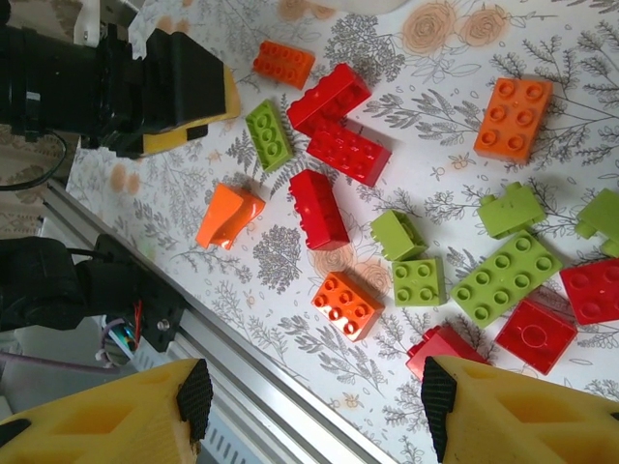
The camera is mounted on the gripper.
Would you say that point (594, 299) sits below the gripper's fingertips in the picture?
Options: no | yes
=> no
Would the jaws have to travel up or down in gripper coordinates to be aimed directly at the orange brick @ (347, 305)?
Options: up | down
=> down
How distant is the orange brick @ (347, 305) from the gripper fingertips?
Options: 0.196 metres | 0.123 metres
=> 0.196 metres
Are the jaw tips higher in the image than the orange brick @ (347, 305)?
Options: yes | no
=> no
